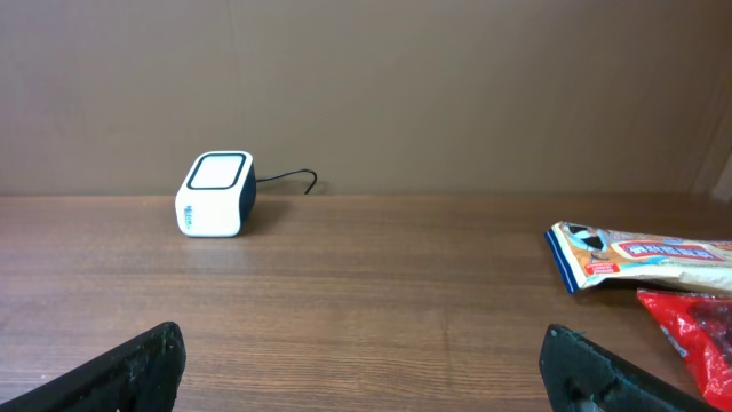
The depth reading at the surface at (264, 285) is 16.4 inches.
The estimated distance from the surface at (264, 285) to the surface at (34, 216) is 18.2 inches.
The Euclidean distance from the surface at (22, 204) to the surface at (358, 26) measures 25.5 inches.
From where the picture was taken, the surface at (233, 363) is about 12.6 inches away.
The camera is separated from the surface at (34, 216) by 23.4 inches.
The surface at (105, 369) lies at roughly 2.7 inches from the camera.
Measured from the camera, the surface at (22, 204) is 25.1 inches away.
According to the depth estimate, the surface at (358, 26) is 21.2 inches from the camera.
